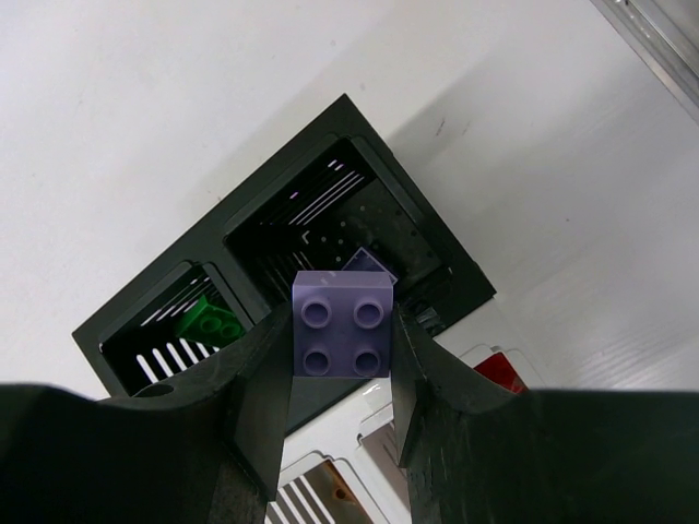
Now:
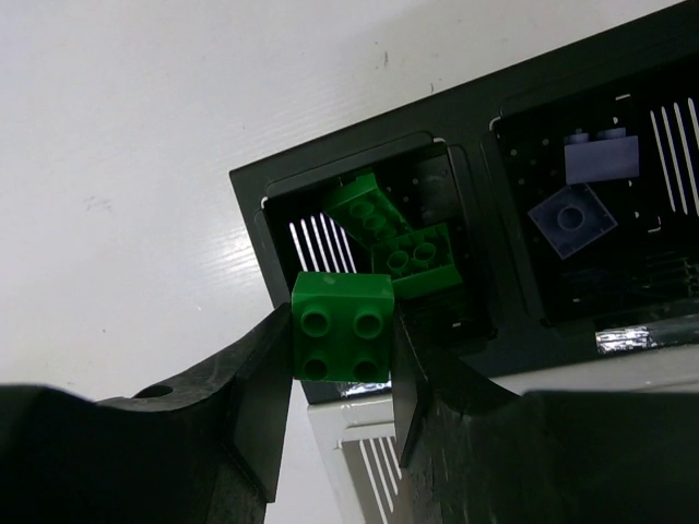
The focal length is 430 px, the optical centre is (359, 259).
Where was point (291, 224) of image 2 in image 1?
[138, 355]
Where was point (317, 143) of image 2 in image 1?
[122, 292]
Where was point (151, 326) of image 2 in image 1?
hidden
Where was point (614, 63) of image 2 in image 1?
[279, 178]
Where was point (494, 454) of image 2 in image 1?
on the gripper
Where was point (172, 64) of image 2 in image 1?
[65, 256]
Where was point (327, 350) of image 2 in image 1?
moved
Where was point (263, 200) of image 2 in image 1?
[100, 346]
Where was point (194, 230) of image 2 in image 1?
hidden
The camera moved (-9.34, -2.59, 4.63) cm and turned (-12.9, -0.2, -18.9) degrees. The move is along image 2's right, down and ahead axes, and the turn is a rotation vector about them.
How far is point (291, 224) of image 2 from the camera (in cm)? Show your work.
Same point in image 1: (138, 355)
Lens distortion: small
Without the rotation = (138, 355) rotated by (12.9, 0.2, 18.9) degrees = (138, 183)
Shift in x = 138 − 291 = -153 px
Pixels from centre = 138 − 359 = -221 px
Depth = (focal length × move right − pixels from centre × move ahead) / shift = (430 × (-9.34) − (-221) × 4.63) / (-153) = (-4016.2 − (-1023.23)) / (-153) = -2992.97 / (-153) = 19.6 cm
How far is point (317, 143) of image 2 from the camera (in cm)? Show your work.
Same point in image 1: (122, 292)
Lens distortion: small
Without the rotation = (122, 292) rotated by (12.9, 0.2, 18.9) degrees = (135, 115)
Shift in x = 135 − 317 = -182 px
Pixels from centre = 135 − 359 = -224 px
Depth = (focal length × move right − pixels from centre × move ahead) / shift = (430 × (-9.34) − (-224) × 4.63) / (-182) = (-4016.2 − (-1037.12)) / (-182) = -2979.08 / (-182) = 16.4 cm
